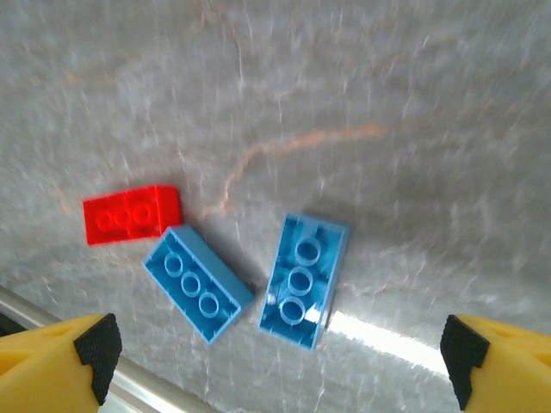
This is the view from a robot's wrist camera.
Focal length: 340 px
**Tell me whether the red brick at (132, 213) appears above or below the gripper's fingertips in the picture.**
In the picture, the red brick at (132, 213) is above the gripper's fingertips.

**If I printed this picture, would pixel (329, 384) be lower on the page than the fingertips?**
Yes.

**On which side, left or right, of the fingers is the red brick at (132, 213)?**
left

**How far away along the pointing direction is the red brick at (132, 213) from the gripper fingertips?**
The red brick at (132, 213) is 119 millimetres ahead.

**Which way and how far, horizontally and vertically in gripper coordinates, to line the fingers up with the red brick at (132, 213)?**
Move the gripper 93 millimetres left and 26 millimetres down.

